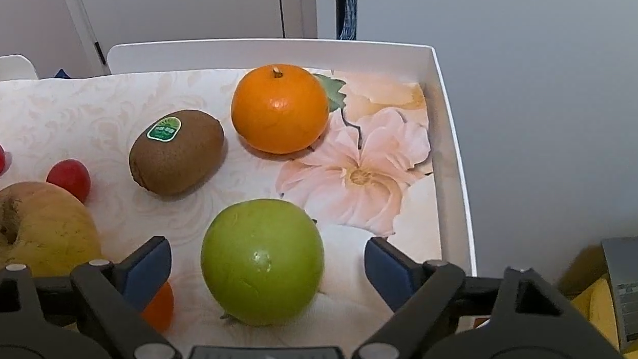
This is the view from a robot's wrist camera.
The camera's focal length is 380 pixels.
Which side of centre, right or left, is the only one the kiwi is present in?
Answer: left
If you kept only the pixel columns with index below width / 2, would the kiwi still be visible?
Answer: yes
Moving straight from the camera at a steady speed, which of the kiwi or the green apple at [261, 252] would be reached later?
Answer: the kiwi
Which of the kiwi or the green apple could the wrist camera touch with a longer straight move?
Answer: the kiwi
